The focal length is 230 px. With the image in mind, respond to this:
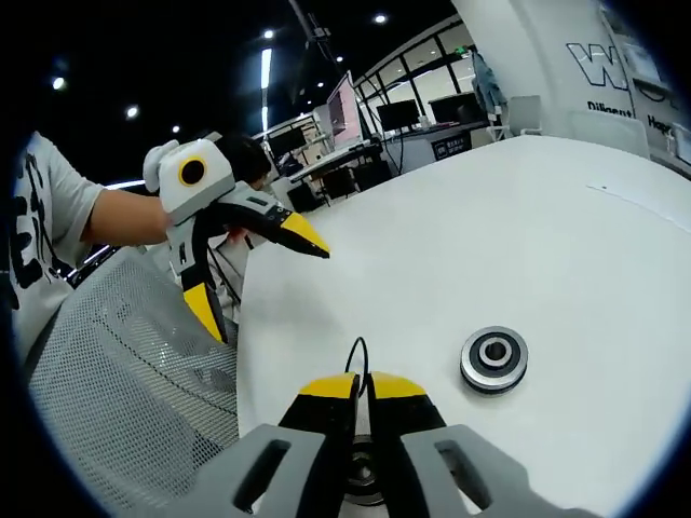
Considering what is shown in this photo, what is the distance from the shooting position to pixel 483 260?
0.652 ft

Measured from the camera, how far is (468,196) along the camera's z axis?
33.2 cm

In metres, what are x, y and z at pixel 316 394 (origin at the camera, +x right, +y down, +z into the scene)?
(-0.015, 0.050, 0.078)

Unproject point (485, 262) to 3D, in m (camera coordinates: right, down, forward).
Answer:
(0.126, -0.003, 0.195)

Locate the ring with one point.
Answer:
(356, 351)

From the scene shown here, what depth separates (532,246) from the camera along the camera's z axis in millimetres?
183

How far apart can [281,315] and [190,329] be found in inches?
4.35

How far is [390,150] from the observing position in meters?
2.151

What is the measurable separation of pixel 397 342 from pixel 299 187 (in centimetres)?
311.9

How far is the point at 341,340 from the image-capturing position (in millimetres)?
185

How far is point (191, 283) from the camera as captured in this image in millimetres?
140

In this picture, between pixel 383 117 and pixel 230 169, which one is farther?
pixel 383 117

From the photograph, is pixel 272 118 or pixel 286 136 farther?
pixel 272 118

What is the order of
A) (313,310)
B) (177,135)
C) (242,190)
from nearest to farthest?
(242,190)
(313,310)
(177,135)

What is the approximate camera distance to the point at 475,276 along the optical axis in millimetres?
186

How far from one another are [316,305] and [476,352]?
16.8 cm

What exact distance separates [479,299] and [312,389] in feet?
0.476

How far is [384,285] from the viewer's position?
0.226 metres
